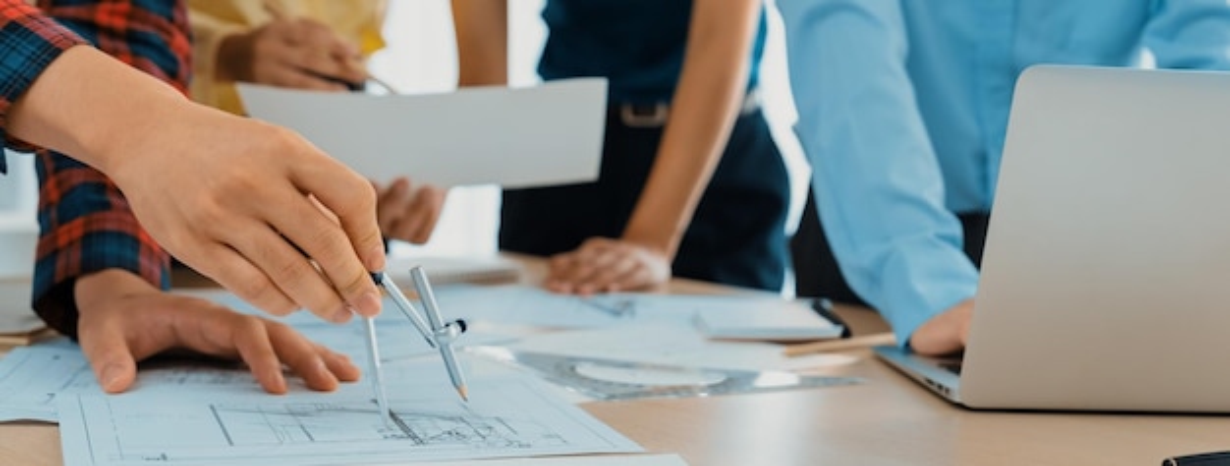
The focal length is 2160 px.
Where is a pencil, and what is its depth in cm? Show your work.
Pixel: (839, 345)
Edges: (782, 352), (894, 337)
Size in pixels = sqrt((894 - 782)^2 + (352 - 337)^2) = 113 px
Physical size ≈ 9.5 cm
Distance from the camera = focal length * physical size / size in pixels = 2160 * 9.5 / 113 = 181.6 cm
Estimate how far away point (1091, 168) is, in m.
1.447
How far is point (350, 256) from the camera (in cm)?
129.5
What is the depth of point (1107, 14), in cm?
202.9
